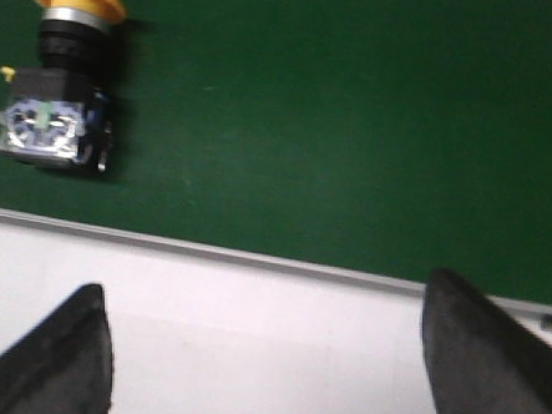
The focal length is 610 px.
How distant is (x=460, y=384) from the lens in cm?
10.1

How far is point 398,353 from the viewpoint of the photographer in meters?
0.302

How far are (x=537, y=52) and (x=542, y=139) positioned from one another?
37mm

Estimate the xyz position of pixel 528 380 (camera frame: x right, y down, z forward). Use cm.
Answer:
(3.1, 2.1, 8.0)

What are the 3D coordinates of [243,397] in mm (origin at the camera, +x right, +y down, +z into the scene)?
(-16, 91, 306)

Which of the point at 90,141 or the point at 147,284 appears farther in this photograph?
the point at 147,284

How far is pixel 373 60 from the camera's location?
260 millimetres

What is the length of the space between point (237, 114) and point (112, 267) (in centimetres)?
12.1

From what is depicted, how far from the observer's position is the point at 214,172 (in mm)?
260

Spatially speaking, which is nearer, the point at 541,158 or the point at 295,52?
the point at 541,158

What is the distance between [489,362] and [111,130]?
215 millimetres

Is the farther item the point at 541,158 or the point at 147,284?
the point at 147,284

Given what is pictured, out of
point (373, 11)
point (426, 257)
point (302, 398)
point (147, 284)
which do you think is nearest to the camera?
point (426, 257)

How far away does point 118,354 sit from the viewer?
0.319m

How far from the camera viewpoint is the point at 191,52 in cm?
27.3

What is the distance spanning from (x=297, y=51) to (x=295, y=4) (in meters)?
0.023

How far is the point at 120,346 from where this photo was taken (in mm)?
320

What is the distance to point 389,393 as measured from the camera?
0.979 ft

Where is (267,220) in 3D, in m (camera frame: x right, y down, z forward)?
(-0.004, 0.005, 0.252)

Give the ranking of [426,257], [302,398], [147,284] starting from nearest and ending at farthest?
[426,257]
[302,398]
[147,284]

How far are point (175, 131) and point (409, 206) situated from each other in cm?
10.5

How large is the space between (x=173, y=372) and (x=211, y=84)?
0.477 feet

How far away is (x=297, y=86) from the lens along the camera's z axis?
26.2 cm
